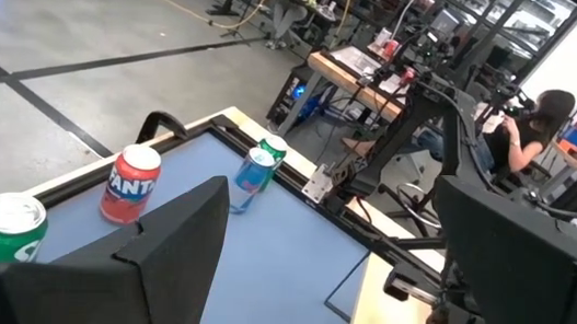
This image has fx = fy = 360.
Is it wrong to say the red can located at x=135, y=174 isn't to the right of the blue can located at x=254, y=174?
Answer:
no
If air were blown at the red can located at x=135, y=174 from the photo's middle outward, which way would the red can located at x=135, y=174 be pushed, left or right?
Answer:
left
